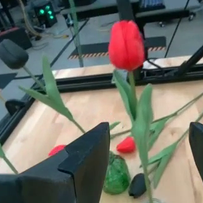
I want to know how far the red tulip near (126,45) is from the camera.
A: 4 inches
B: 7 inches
B

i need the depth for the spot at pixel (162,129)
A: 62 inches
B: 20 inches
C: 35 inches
B

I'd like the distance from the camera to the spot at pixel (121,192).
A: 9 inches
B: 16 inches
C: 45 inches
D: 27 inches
B

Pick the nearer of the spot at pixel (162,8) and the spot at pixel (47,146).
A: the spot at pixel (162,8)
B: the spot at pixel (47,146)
B

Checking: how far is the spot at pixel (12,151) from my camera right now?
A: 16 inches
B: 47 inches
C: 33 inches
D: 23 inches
D

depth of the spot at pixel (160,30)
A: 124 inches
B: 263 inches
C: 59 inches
A

